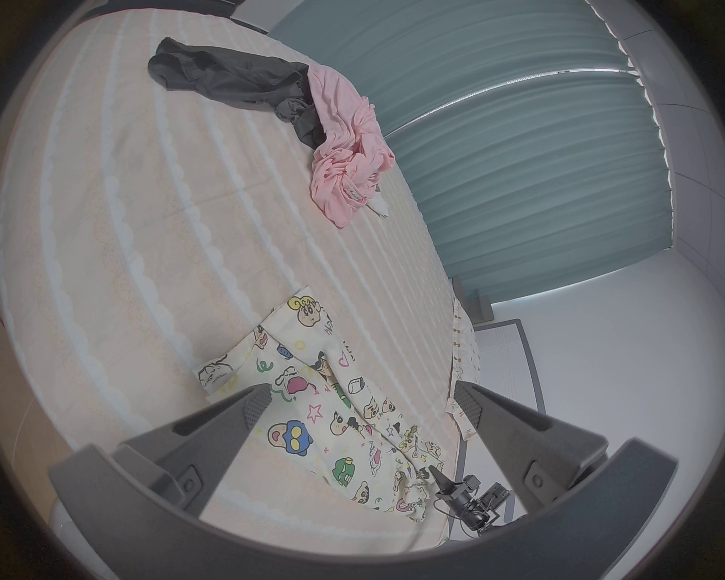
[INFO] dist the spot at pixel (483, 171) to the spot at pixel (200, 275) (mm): 1617
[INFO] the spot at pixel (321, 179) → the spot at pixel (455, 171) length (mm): 1309
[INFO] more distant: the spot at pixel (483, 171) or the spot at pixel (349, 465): spot at pixel (483, 171)
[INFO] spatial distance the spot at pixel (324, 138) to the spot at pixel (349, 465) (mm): 636
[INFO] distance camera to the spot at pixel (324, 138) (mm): 381
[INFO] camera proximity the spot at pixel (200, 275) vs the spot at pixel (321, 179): spot at pixel (200, 275)
